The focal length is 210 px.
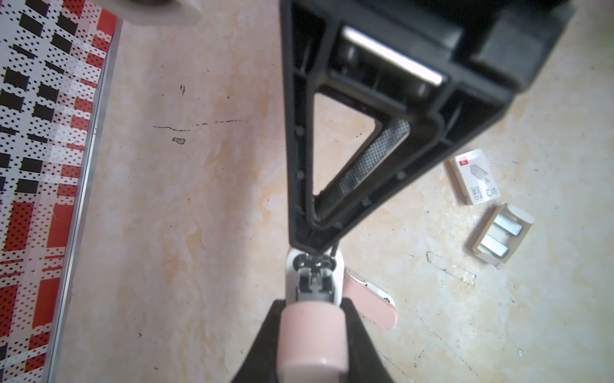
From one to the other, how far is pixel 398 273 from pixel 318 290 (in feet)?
0.679

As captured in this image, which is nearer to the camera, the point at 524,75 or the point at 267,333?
the point at 524,75

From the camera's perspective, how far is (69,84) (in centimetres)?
36.7

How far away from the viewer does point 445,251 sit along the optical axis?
0.252 metres

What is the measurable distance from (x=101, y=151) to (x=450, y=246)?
0.526 m

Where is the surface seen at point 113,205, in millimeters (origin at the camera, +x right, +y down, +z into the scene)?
(-308, 24, 334)

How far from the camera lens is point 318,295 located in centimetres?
8.4

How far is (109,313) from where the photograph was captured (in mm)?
315

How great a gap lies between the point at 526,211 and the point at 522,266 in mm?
57

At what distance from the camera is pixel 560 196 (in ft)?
0.784

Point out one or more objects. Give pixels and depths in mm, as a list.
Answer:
- table (199, 199): 311 mm
- white cardboard sleeve (474, 181): 241 mm

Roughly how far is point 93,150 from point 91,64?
0.490 ft

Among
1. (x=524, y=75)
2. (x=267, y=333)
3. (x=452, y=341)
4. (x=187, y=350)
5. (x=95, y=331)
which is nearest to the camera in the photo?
(x=524, y=75)

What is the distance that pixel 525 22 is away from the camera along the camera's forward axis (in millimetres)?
49

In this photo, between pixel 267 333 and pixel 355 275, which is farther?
pixel 355 275

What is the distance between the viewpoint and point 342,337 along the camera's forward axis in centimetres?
6.5

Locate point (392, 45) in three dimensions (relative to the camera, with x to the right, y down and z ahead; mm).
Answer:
(19, -32, 51)

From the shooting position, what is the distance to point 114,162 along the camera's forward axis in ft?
1.125
